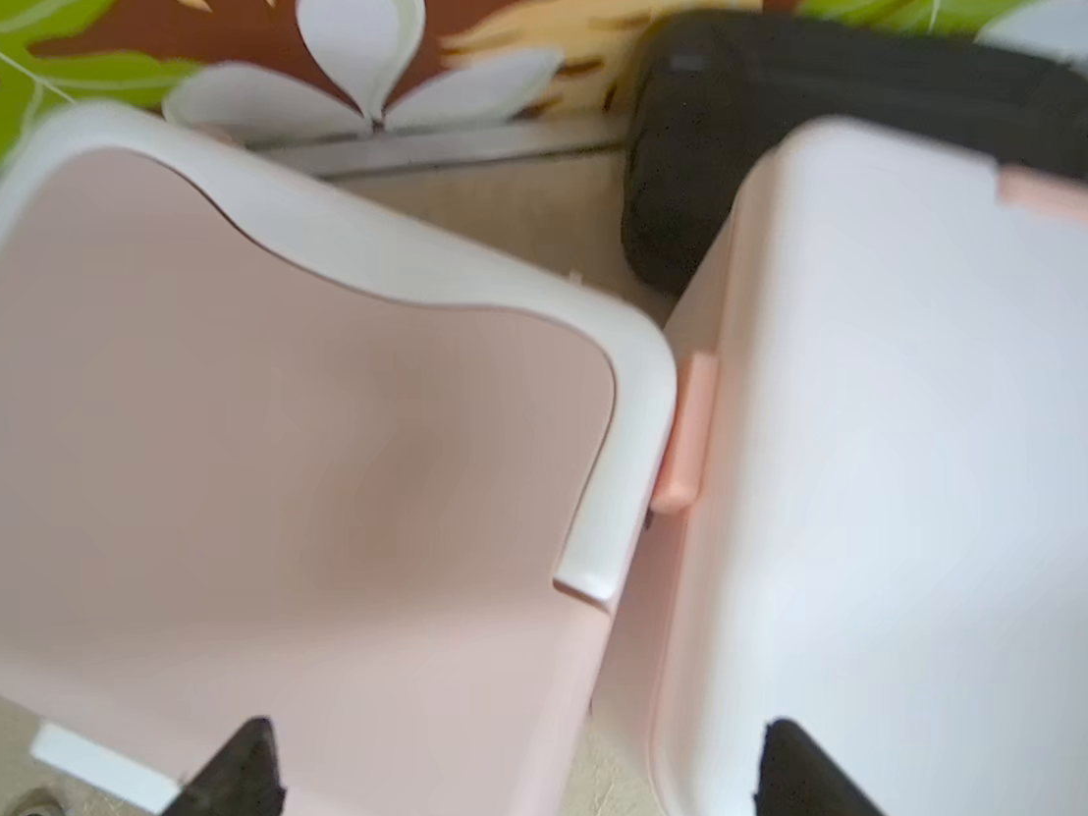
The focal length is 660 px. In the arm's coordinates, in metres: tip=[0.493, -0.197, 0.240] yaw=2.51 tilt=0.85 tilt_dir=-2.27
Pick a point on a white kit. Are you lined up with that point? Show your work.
White kit: at (958, 467)
Going straight down, the gripper lands at: (498, 721)
Offset right in the picture ≈ 0.128 m
Offset up in the picture ≈ 0.057 m
Picture right, in the arm's axes = (cos(yaw), sin(yaw)) = (cos(2.51), sin(2.51)) = (-0.807, 0.590)
Picture up, in the arm's axes = (-sin(yaw), cos(yaw)) = (-0.590, -0.807)
Move = offset right × picture right + offset up × picture up = 0.128 × (-0.807, 0.590) + 0.057 × (-0.590, -0.807) = (-0.137, 0.030) m
Goal = tip + move = (0.493, -0.197) + (-0.137, 0.030) = (0.356, -0.167) m
Length of the move = √((-0.137)² + 0.030²) = 0.140 m
Lined up (within 0.02 m)? 0.140 ≥ 0.02, so no
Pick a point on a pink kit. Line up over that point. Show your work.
Pink kit: at (212, 456)
Going straight down, the gripper lands at: (498, 721)
Offset right in the picture ≈ -0.074 m
Offset up in the picture ≈ 0.059 m
Picture right, in the arm's axes = (cos(yaw), sin(yaw)) = (cos(2.51), sin(2.51)) = (-0.807, 0.590)
Picture up, in the arm's axes = (-sin(yaw), cos(yaw)) = (-0.590, -0.807)
Move = offset right × picture right + offset up × picture up = -0.074 × (-0.807, 0.590) + 0.059 × (-0.590, -0.807) = (0.025, -0.091) m
Goal = tip + move = (0.493, -0.197) + (0.025, -0.091) = (0.518, -0.288) m
Length of the move = √(0.025² + (-0.091)²) = 0.094 m
Already lined up (within 0.02 m)? 0.094 ≥ 0.02, so no
